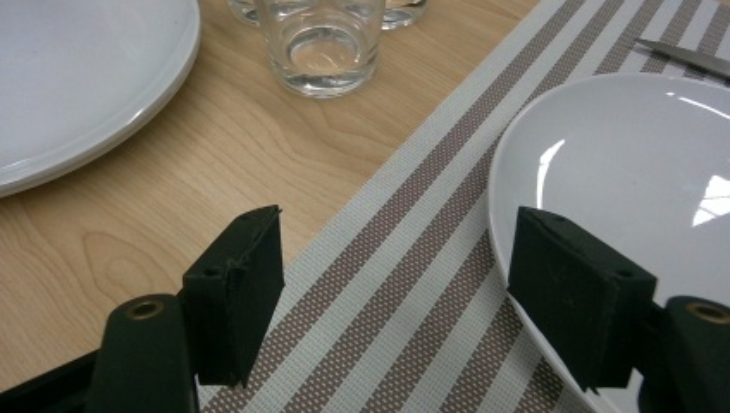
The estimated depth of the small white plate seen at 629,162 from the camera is 19.3 centimetres.
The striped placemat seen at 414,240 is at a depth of 17.2 centimetres.
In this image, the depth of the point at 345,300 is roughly 15.7 centimetres.
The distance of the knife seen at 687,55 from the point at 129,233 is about 33.8 centimetres.
